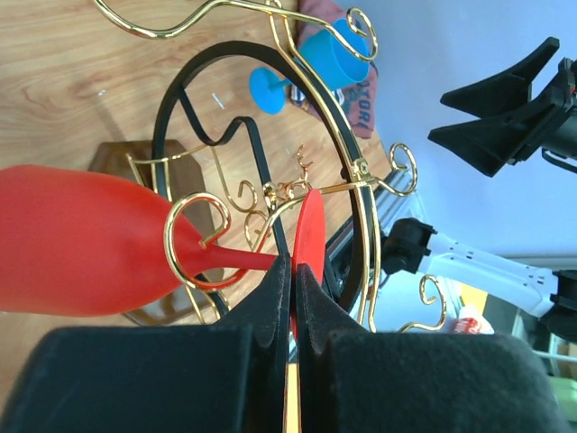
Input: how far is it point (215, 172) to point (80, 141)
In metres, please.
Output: Estimated: 0.17 m.
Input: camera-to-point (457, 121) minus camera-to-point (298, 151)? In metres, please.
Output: by 0.14 m
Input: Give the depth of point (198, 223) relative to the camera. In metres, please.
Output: Point (198, 223) sits about 0.45 m away.
